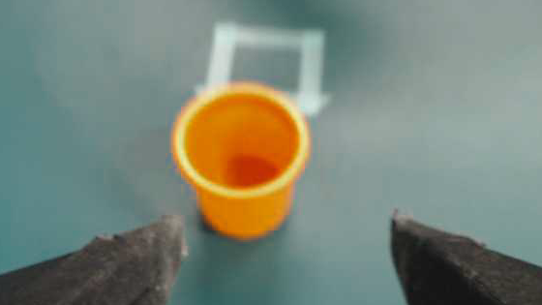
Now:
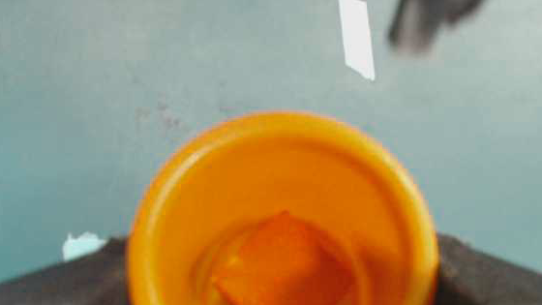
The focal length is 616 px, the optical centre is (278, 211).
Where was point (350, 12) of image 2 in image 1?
out of view
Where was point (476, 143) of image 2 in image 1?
[470, 4]
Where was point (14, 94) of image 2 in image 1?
out of view
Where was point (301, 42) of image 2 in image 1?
out of view
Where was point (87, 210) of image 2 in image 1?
[233, 13]
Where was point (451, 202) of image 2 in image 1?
[453, 31]
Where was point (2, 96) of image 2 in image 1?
out of view
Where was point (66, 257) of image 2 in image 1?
[217, 37]
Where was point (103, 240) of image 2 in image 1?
[241, 30]
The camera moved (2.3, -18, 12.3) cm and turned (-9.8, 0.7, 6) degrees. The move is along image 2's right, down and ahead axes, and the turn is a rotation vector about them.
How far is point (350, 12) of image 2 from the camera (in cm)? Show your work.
Match in image 1: out of view, so can't triangulate
Depth ≈ 24.8 cm
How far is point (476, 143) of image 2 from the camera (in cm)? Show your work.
Match in image 1: (470, 4)
Lens distortion: small
With the camera's turn undone = (470, 4) rotated by (9.8, -0.7, -6) degrees = (447, -141)
Disparity in y = -141 - 143 = -284 px
Pixels from centre = -141 - 211 = -352 px
Depth = (focal length · move down - pixels from centre · move ahead) / disparity = (616 · (-18) - (-352) · 12.3) / (-284) = (-11088 - (-4329.6)) / (-284) = -6758.4 / (-284) = 23.8 cm
